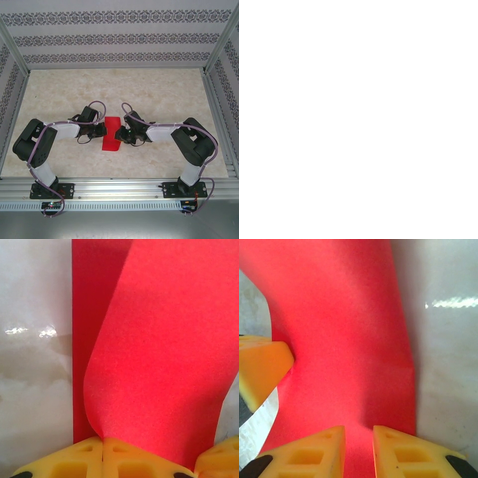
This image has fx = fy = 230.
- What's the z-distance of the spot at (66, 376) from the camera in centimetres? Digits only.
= 8.0
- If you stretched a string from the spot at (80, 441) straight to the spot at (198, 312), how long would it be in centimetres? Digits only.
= 8.2
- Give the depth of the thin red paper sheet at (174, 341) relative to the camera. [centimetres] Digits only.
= 10.7
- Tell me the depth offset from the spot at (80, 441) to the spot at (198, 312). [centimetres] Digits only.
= 3.1
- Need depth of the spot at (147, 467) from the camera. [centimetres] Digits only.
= 6.9
